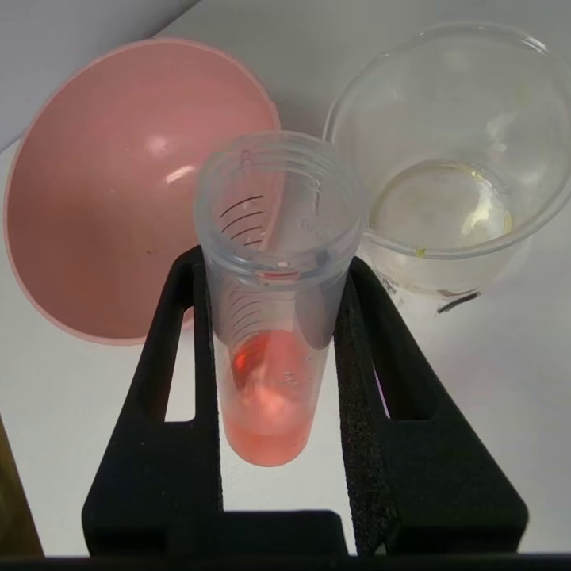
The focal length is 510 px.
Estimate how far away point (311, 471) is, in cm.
26.6
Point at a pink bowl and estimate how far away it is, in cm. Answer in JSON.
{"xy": [128, 128], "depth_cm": 29.6}
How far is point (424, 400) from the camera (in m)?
0.082
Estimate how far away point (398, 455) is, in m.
0.072
